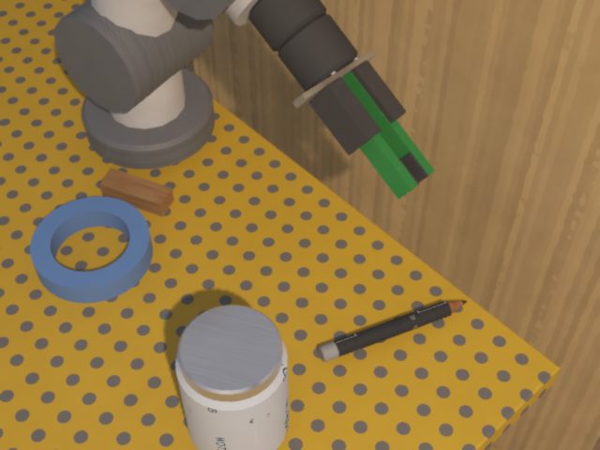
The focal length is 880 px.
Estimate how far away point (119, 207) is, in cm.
87.8
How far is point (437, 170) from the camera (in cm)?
113.4
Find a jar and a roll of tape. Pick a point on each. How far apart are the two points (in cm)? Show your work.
Jar: at (233, 380), depth ≈ 64.2 cm
Roll of tape: at (100, 278), depth ≈ 82.1 cm
Offset in the image plane ≈ 15.1 cm
Depth offset = 82.1 − 64.2 = 17.9 cm
Straight-line distance = √(offset in the image plane² + depth offset²) = √(15.1² + 17.9²) = 23.4 cm
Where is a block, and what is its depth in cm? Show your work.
Position in the image: (137, 191)
Opposite edges: (102, 180), (171, 204)
Apparent size = √((171 − 102)² + (204 − 180)²) = 73 px
Real size ≈ 7.6 cm
Distance from the camera = focal length × real size ÷ apparent size = 880 × 7.6 ÷ 73 = 91.6 cm
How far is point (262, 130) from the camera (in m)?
1.44
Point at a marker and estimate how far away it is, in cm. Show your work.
Position in the image: (388, 330)
Opposite edges: (319, 355), (466, 300)
Apparent size = √((466 − 319)² + (355 − 300)²) = 157 px
Real size ≈ 15.0 cm
Distance from the camera = focal length × real size ÷ apparent size = 880 × 15.0 ÷ 157 = 84.1 cm
